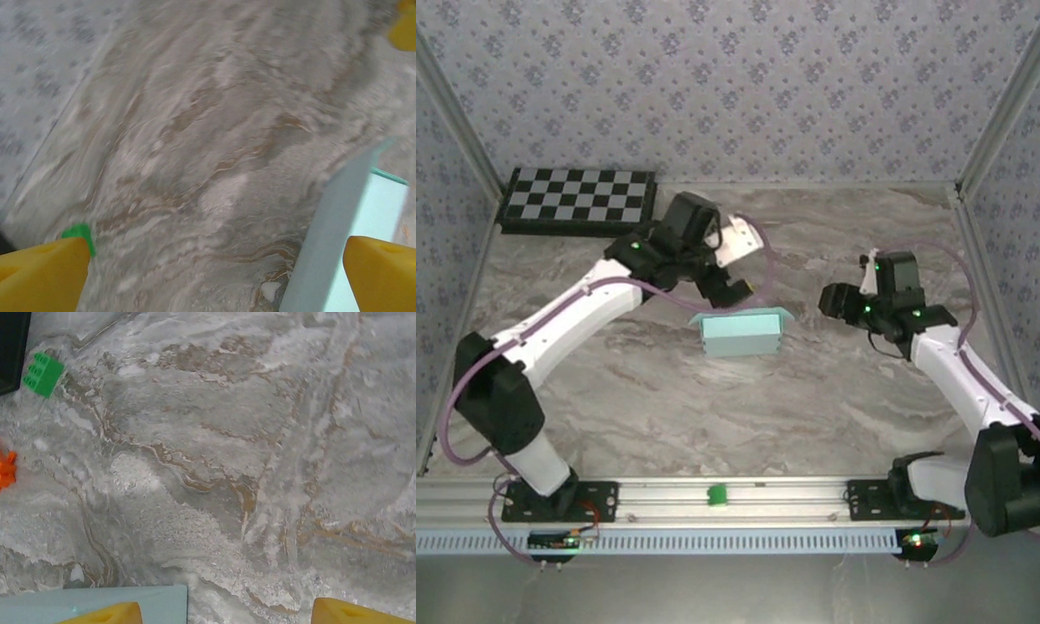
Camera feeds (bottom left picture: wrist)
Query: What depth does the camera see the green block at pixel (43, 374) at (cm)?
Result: 37.3
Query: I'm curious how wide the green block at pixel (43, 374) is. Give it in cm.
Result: 3.8
